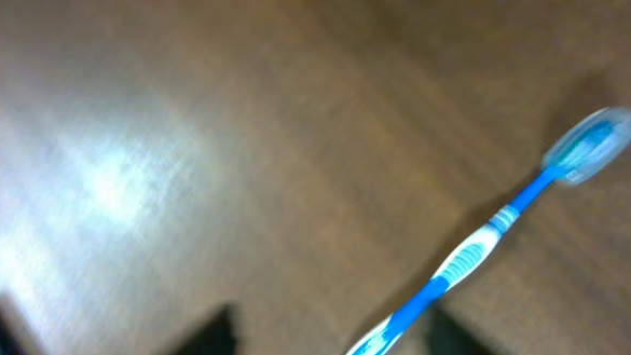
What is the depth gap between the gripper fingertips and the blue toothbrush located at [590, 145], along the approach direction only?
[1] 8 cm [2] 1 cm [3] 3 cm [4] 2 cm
1
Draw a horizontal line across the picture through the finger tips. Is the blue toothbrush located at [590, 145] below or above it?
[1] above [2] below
1
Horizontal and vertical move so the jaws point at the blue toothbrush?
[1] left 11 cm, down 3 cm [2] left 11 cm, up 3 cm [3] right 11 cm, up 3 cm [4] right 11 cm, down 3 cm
3
